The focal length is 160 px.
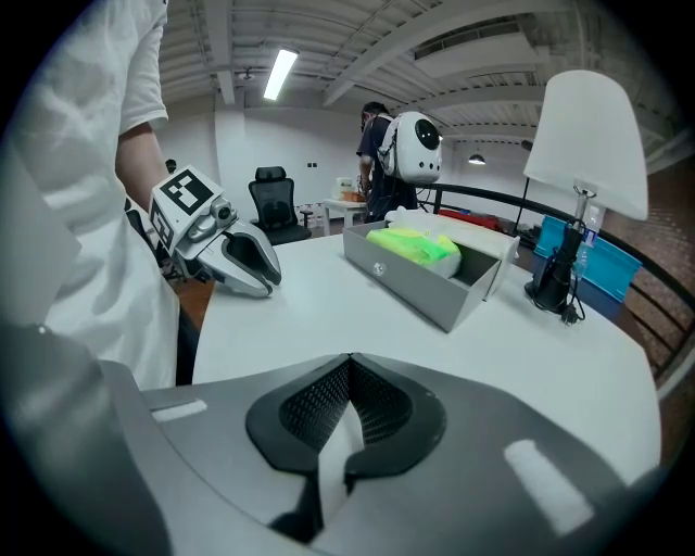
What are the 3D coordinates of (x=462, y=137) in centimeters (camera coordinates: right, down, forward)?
(328.1, -401.8, 337.4)

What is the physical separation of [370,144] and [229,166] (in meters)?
3.051

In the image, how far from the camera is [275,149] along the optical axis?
2635 millimetres

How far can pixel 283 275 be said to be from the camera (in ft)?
0.885

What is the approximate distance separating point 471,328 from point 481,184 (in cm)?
571.7

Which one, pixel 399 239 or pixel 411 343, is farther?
pixel 399 239

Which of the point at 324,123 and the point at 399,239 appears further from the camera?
the point at 324,123

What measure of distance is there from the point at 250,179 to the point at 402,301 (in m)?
3.675

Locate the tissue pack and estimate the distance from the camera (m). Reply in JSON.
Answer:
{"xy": [418, 244], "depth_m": 0.204}

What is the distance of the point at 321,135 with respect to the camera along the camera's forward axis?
2883 mm

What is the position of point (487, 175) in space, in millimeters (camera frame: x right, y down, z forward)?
(3901, -2825, 3414)

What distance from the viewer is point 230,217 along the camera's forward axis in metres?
0.188

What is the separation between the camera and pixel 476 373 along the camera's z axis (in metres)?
0.116

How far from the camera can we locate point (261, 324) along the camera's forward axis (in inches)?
6.89

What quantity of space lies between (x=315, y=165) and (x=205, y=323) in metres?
3.836

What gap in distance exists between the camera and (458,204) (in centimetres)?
354.6

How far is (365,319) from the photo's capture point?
0.184 m
